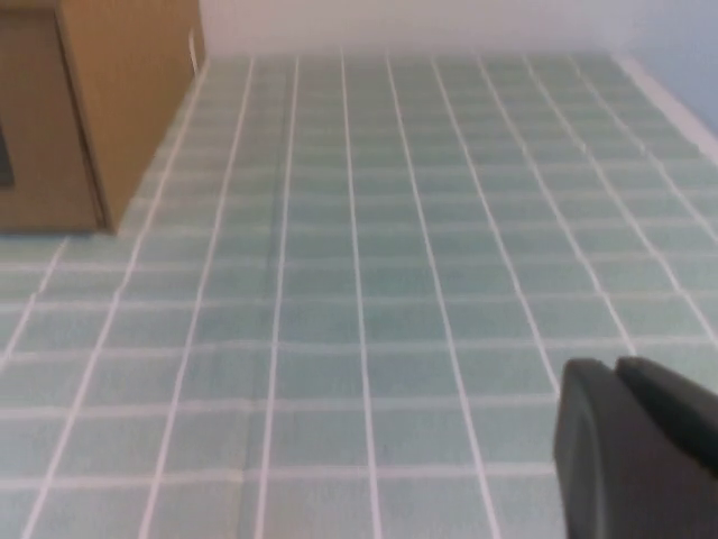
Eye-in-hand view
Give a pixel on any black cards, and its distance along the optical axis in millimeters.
Not in view
Which is the far one, pixel x=232, y=368 or pixel x=89, y=52?
Pixel x=89, y=52
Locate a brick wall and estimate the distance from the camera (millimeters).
Not in frame
Distance of pixel x=143, y=189 from camera < 670 millimetres? (yes/no)
Yes
Give a pixel on a pale wall, and its distance along the optical axis in millimeters.
x=426, y=23, 730 millimetres
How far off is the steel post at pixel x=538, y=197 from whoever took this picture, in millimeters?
Steel post not found
